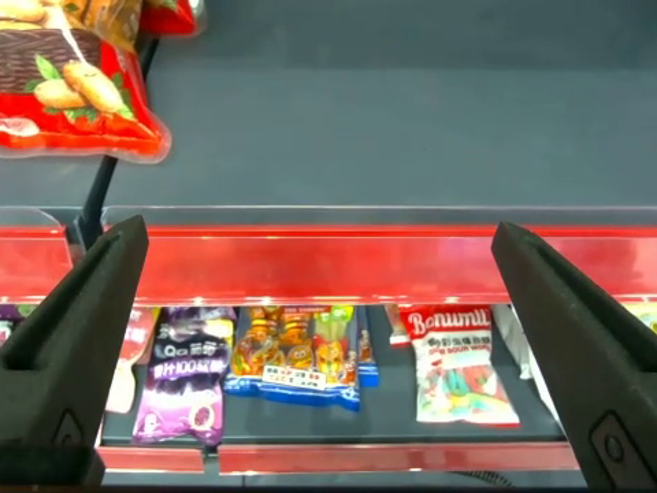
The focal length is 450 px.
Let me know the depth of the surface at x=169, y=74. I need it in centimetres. 28.3 centimetres.
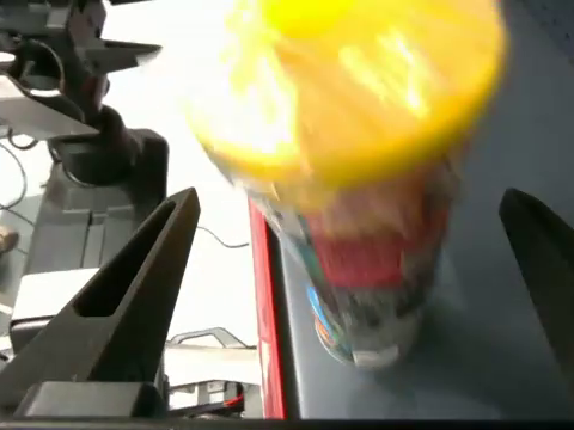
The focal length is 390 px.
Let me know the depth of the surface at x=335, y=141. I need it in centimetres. 6.7 centimetres.
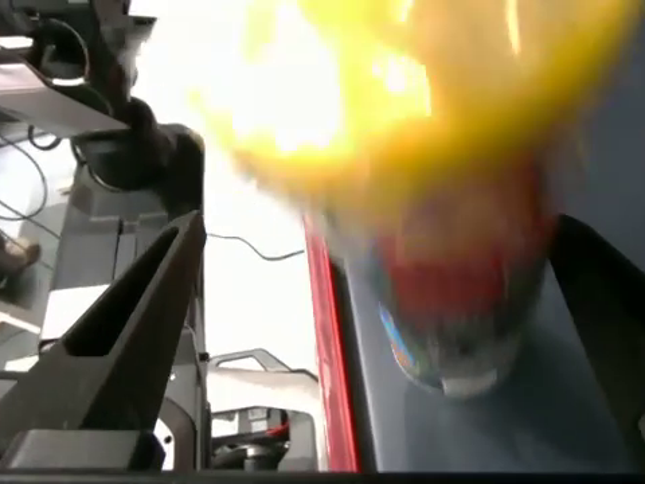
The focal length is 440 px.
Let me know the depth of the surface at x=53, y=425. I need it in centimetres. 6.7 centimetres.
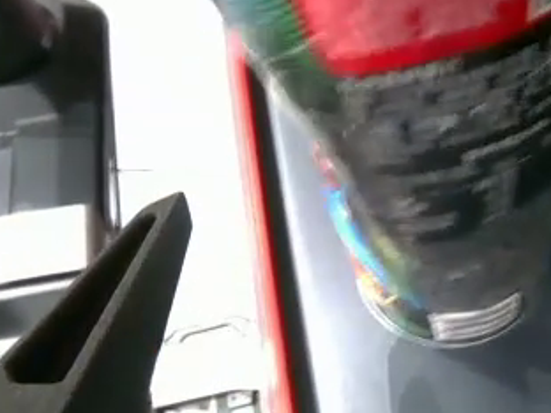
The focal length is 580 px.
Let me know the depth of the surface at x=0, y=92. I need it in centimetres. 47.6 centimetres.
